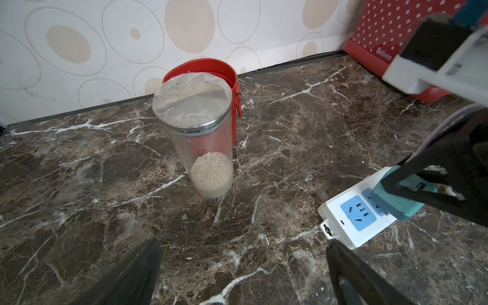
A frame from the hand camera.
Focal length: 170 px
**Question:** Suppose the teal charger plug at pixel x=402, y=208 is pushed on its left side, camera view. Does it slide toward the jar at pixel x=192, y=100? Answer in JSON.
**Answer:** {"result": "no"}

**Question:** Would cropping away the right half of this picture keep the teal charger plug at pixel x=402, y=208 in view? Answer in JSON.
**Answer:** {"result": "no"}

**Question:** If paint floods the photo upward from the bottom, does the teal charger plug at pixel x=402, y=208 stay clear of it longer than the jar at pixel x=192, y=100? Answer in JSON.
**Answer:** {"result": "no"}

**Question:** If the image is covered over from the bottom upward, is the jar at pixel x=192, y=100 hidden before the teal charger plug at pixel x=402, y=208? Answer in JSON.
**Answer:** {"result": "no"}

